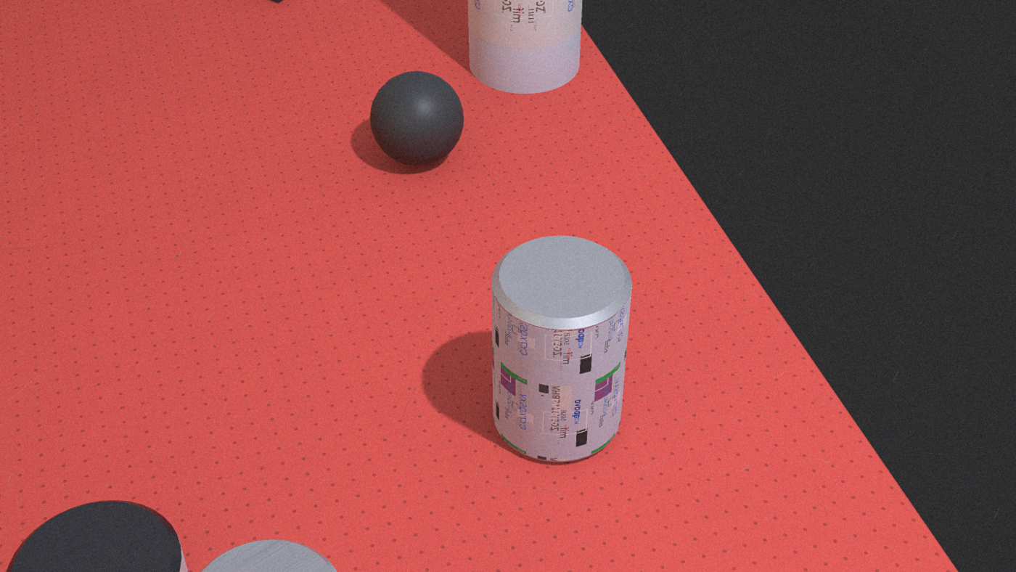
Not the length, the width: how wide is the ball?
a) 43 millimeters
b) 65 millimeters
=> b) 65 millimeters
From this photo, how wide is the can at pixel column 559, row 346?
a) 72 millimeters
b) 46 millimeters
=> a) 72 millimeters
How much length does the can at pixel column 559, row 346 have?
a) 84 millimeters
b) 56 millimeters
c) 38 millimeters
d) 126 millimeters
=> d) 126 millimeters
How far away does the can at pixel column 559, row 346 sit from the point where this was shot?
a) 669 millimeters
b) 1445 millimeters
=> a) 669 millimeters
